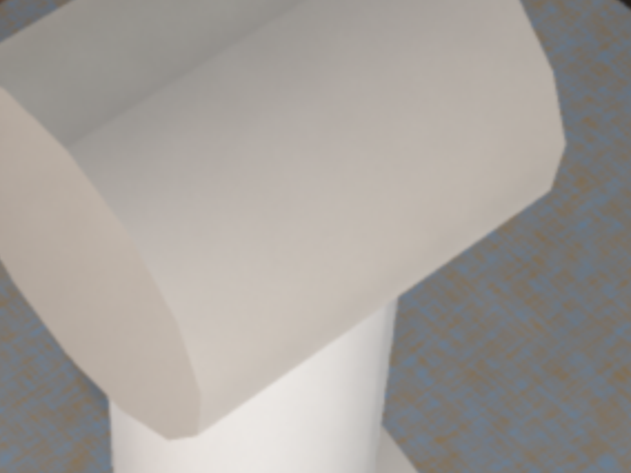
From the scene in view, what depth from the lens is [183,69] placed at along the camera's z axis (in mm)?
583

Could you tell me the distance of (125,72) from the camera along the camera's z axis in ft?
1.915

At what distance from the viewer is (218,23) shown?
592mm

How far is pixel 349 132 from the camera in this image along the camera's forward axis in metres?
0.591
